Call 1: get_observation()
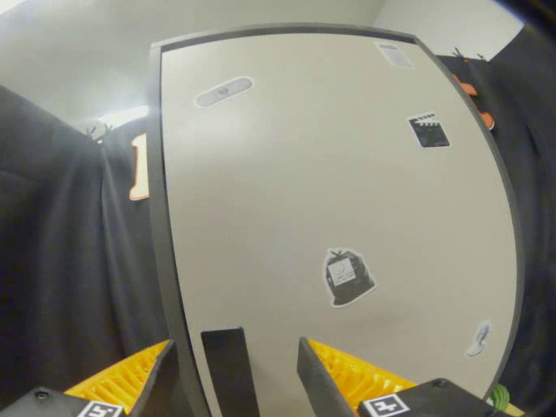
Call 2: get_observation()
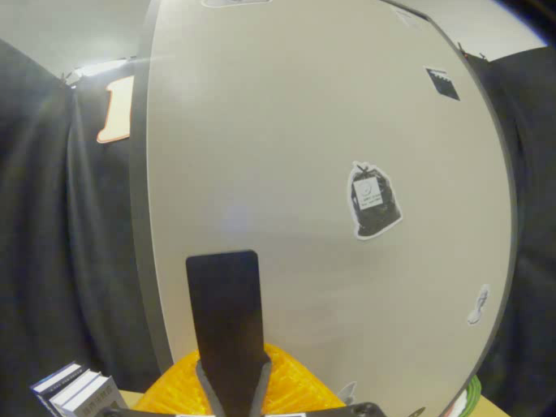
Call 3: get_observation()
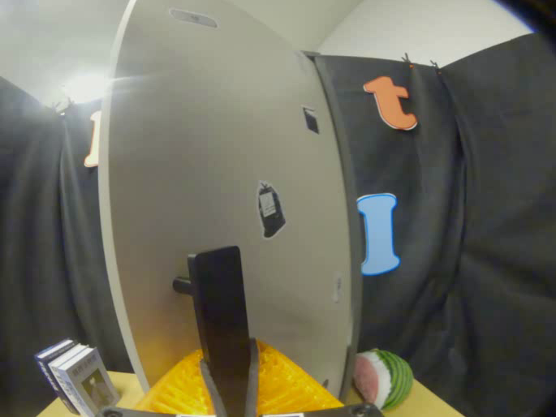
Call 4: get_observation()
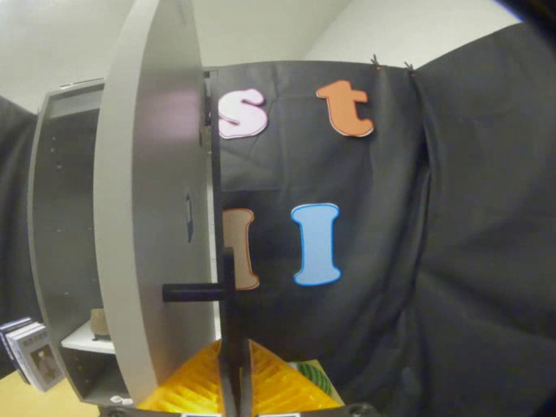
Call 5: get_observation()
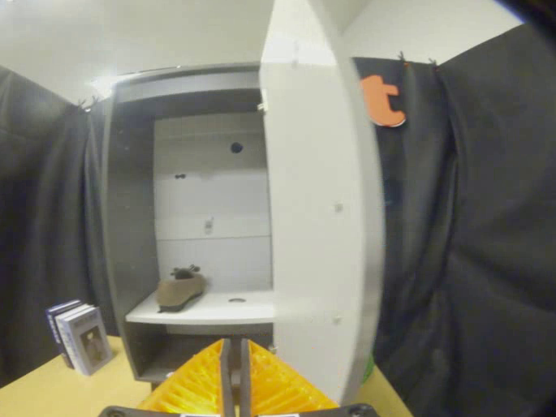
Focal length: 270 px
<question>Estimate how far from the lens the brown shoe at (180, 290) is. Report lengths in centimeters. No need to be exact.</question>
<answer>53</answer>
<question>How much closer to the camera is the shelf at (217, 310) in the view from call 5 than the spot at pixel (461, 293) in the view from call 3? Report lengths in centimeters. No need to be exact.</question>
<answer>32</answer>
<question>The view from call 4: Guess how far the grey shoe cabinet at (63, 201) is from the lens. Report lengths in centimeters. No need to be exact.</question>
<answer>46</answer>
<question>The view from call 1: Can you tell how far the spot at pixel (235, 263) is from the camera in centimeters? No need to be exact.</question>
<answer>22</answer>
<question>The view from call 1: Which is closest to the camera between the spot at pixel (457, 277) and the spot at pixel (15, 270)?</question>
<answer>spot at pixel (457, 277)</answer>
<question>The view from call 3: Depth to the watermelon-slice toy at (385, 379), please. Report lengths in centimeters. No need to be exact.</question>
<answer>49</answer>
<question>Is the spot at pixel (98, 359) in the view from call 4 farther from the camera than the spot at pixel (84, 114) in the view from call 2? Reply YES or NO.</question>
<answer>NO</answer>
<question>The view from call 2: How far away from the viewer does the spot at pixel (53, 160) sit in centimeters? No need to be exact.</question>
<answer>65</answer>
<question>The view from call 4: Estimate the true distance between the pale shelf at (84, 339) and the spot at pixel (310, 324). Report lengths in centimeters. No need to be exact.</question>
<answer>74</answer>
